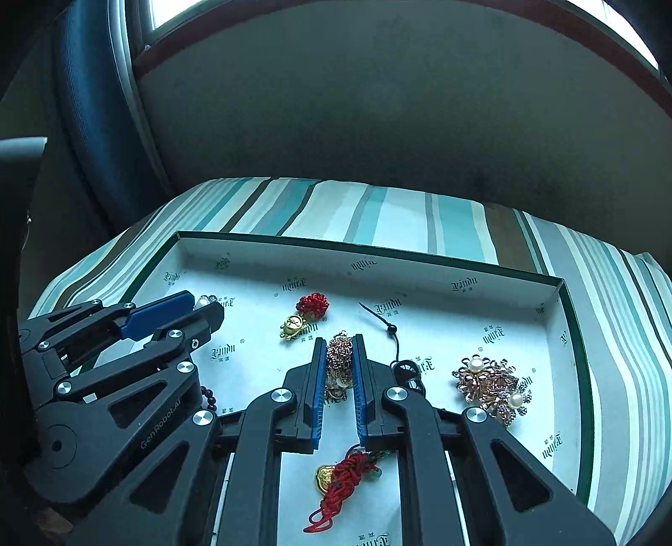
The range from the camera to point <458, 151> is 43.2 cm.
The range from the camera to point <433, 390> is 13.2 cm.
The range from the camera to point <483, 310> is 16.1 cm.
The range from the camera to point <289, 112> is 46.3 cm.
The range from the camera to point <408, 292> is 17.5 cm.
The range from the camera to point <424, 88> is 35.8 cm.
